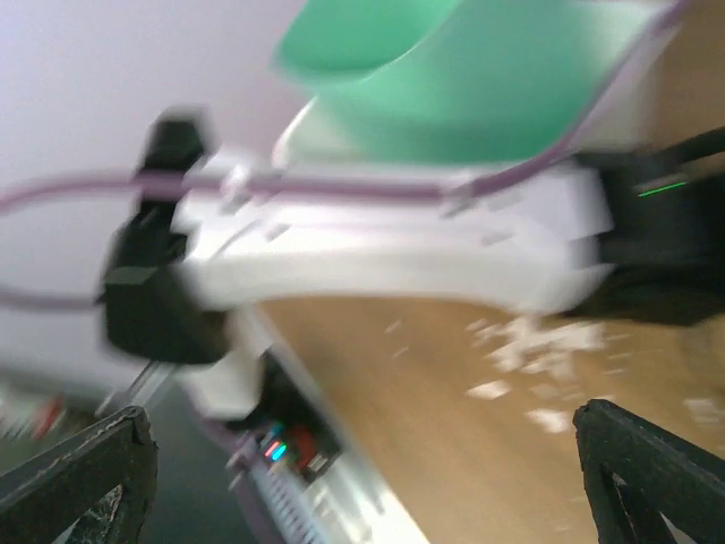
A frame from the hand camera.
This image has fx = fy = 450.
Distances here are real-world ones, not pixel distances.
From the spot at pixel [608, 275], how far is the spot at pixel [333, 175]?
about 12.7 cm
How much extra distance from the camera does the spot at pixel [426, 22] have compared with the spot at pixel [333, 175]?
about 26.4 cm
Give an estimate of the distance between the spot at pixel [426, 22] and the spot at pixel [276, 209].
about 37.6 cm
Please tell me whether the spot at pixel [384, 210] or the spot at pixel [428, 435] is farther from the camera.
the spot at pixel [428, 435]
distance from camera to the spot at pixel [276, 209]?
about 19.5 cm
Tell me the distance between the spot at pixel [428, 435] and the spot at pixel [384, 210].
about 34.9 cm
